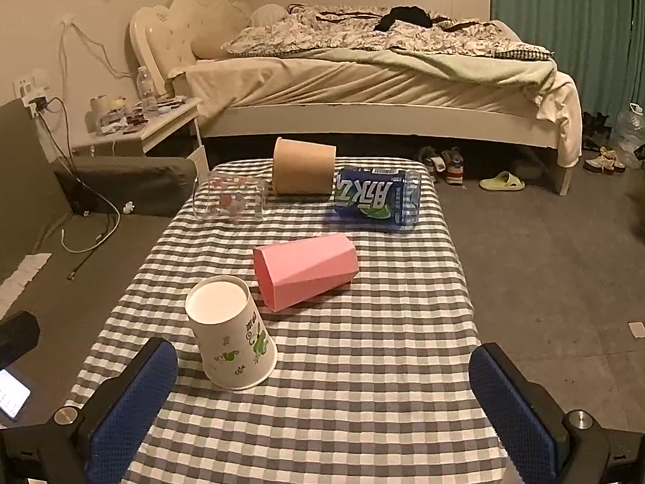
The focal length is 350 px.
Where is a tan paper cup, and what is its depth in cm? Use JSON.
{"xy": [237, 348], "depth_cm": 25.7}
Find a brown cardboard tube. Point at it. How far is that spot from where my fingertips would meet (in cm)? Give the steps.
Where the fingertips would meet: at (327, 337), depth ~ 12.9 cm
Brown cardboard tube: at (303, 165), depth ~ 49.0 cm
Forward = object depth - fingertip depth = 49.0 - 12.9 = 36.1 cm
Right of the fingertips ~ -3.0 cm
Down from the fingertips ~ -14.3 cm
Distance = sqrt(forward**2 + right**2 + down**2) = sqrt(36.1**2 + (-3.0)**2 + (-14.3)**2) = 38.9 cm
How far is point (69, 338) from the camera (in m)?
0.567
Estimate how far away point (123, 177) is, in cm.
90.0
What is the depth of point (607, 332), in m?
0.832
